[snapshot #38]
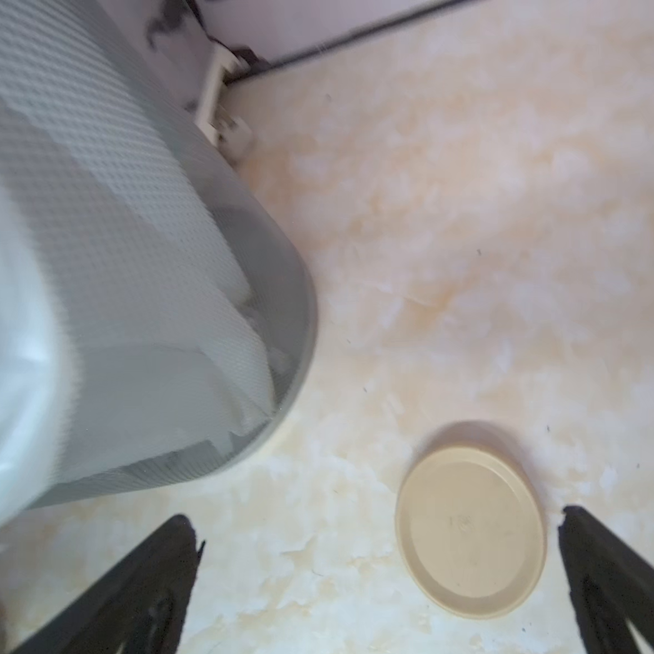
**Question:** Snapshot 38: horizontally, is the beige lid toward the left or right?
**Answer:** Right.

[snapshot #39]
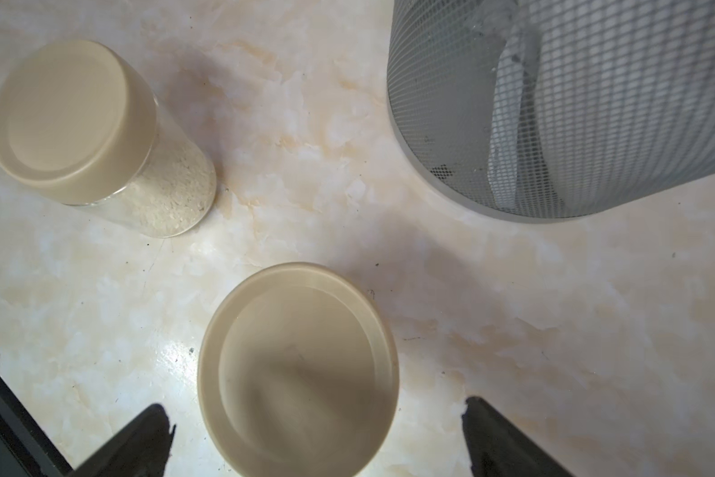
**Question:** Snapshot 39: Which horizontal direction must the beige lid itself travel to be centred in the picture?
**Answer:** Right.

